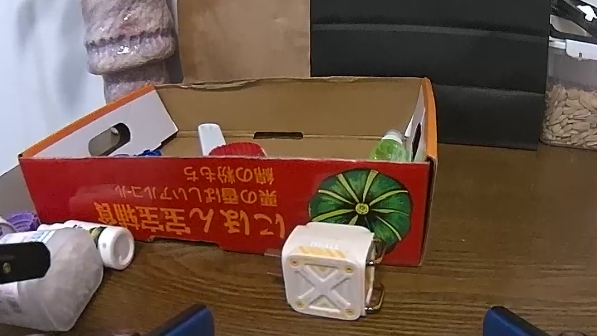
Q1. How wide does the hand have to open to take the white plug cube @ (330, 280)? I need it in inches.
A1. The white plug cube @ (330, 280): about 1.9 in.

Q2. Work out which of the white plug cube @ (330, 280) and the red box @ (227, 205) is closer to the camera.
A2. That would be the white plug cube.

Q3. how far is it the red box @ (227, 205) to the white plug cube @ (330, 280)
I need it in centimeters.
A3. Around 9.0 cm.

